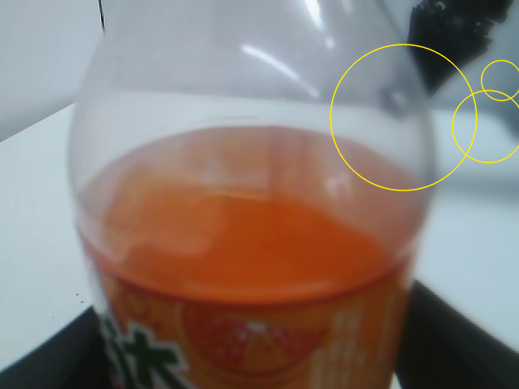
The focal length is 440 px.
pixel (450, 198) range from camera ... 37.9 cm.
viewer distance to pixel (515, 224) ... 34.7 cm.
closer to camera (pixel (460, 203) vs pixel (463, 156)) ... Pixel (460, 203).
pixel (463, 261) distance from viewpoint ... 30.5 cm.
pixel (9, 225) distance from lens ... 32.7 cm.
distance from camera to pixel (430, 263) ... 30.4 cm.
